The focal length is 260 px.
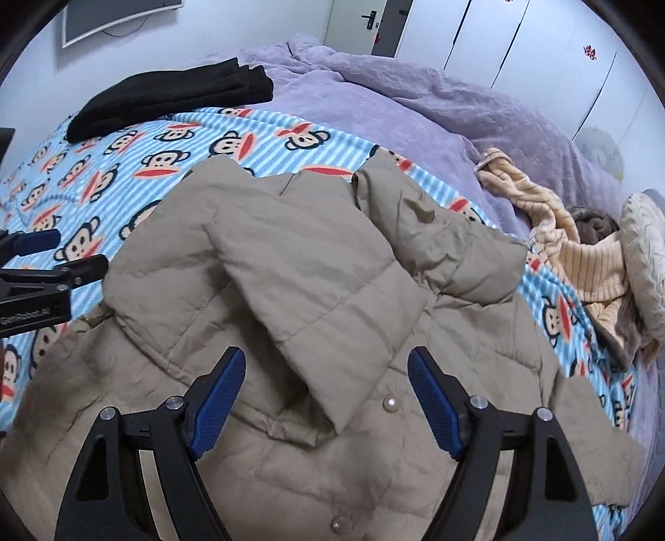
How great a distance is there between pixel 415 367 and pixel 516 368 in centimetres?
21.0

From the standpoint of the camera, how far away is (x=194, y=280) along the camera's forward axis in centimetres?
16.9

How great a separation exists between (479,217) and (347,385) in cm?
34.8

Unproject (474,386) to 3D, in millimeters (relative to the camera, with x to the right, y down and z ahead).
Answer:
(145, 99, 206)

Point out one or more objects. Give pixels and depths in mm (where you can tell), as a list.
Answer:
- beige striped knit [574,258]
- purple duvet [416,96]: 607 mm
- round cushion [644,250]

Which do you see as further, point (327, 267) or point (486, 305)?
point (486, 305)

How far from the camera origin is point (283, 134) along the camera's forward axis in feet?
1.16

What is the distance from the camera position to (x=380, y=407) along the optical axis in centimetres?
17.9

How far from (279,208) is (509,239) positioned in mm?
283

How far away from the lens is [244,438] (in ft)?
0.46

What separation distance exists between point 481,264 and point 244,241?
23.9 centimetres

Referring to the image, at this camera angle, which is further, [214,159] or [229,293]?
[214,159]

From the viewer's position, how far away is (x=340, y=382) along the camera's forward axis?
0.462 ft

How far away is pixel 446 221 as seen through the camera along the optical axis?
267 millimetres

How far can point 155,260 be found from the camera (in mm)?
163

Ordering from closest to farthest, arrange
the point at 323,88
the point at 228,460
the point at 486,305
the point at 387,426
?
the point at 228,460 → the point at 387,426 → the point at 486,305 → the point at 323,88

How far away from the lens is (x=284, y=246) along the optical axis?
160mm

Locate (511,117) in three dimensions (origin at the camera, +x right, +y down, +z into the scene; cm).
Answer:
(48.5, -43.7, 42.7)
